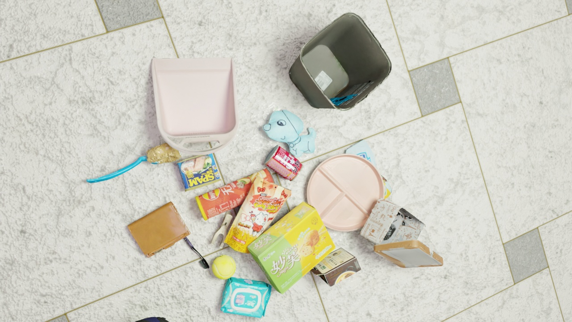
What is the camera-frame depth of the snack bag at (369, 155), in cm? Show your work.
Opposite edges: (349, 147), (390, 194)
True size parallel to the image plane ≈ 19.0 cm
Size in the image = √((390 − 349)² + (194 − 147)²) = 62 px
Focal length ≈ 410 px
Depth = focal length × true size ÷ size in the image = 410 × 19.0 ÷ 62 = 125.6 cm
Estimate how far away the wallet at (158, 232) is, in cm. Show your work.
Opposite edges: (136, 242), (181, 217)
True size parallel to the image plane ≈ 13.7 cm
Size in the image = √((181 − 136)² + (242 − 217)²) = 51 px
Depth = focal length × true size ÷ size in the image = 410 × 13.7 ÷ 51 = 110.1 cm
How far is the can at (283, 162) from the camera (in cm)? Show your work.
Opposite edges: (269, 152), (297, 173)
True size parallel to the image plane ≈ 10.0 cm
Size in the image = √((297 − 269)² + (173 − 152)²) = 35 px
Depth = focal length × true size ÷ size in the image = 410 × 10.0 ÷ 35 = 117.1 cm
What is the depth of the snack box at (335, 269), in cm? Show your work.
Opposite edges: (318, 276), (354, 256)
True size parallel to the image plane ≈ 11.8 cm
Size in the image = √((354 − 318)² + (276 − 256)²) = 41 px
Depth = focal length × true size ÷ size in the image = 410 × 11.8 ÷ 41 = 118.0 cm
